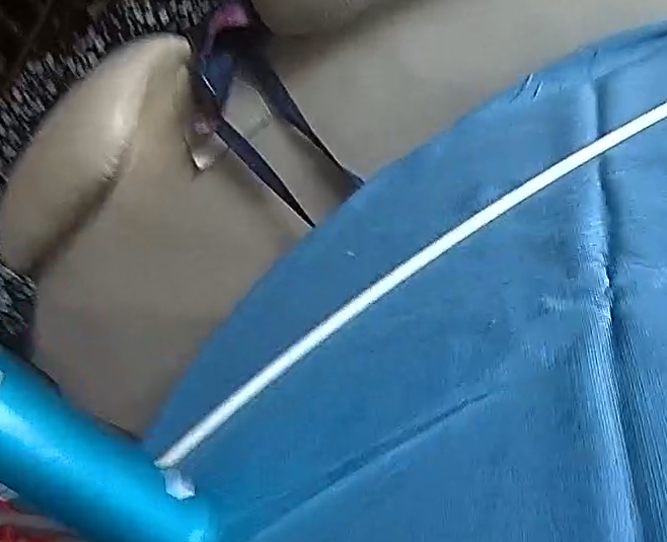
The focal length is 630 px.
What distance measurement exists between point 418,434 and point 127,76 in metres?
0.61

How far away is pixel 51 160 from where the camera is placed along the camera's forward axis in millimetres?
697

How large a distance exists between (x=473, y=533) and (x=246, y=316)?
0.992 ft

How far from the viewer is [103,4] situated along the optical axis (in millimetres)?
724

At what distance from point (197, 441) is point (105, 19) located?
584 mm

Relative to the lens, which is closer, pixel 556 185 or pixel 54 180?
pixel 556 185

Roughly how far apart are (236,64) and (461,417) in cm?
43.4

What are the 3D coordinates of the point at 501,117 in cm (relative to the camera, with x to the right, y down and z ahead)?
(12.4, -12.7, 47.8)

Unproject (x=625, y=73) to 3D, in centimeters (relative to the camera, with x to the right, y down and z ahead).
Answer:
(20.3, -16.3, 42.2)

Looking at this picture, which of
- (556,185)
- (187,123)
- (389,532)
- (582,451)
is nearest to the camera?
(582,451)

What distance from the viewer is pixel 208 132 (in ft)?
2.06

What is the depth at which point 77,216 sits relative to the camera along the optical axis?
737 millimetres

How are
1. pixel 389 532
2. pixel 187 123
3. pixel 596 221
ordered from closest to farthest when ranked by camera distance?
pixel 389 532
pixel 596 221
pixel 187 123

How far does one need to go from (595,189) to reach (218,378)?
0.29 meters

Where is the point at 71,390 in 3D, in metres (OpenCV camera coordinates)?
(-0.462, 0.169, 1.008)

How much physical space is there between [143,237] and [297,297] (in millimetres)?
356

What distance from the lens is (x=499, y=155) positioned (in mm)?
433

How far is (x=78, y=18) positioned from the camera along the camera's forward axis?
2.386 feet

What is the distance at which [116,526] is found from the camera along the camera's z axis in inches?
13.15

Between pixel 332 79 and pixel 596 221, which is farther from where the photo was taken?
pixel 332 79

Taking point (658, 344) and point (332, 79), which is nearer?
point (658, 344)

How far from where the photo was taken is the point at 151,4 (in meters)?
0.71

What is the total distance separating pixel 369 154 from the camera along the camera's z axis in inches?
23.24
